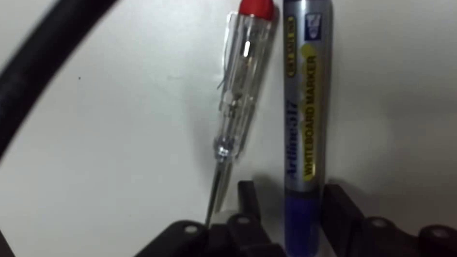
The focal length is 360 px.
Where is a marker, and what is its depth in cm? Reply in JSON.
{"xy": [307, 110], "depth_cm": 15.3}
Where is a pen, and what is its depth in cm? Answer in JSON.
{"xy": [241, 81], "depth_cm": 16.9}
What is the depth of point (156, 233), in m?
0.213
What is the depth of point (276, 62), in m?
0.171
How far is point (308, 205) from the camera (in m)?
0.170
